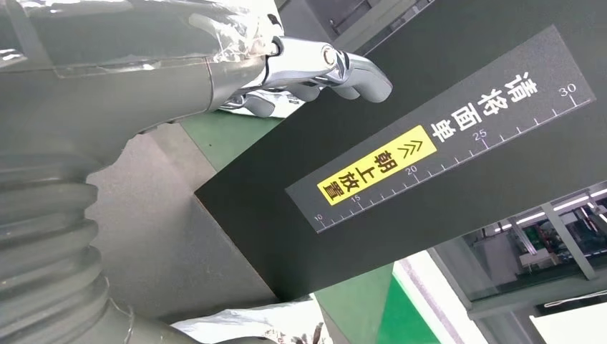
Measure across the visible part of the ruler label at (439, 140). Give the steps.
Physical size ~ 4.1 cm
Edge pixels: (419, 107), (454, 166)
Size in the image = sqrt((454 - 419)**2 + (166 - 107)**2) = 69 px
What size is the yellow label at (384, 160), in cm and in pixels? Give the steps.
Physical size ~ 8.2 cm
Edge pixels: (322, 194), (429, 137)
Size in the image = sqrt((429 - 322)**2 + (194 - 137)**2) = 121 px
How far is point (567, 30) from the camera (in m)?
0.144
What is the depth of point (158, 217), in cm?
23.5
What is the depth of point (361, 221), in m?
0.221
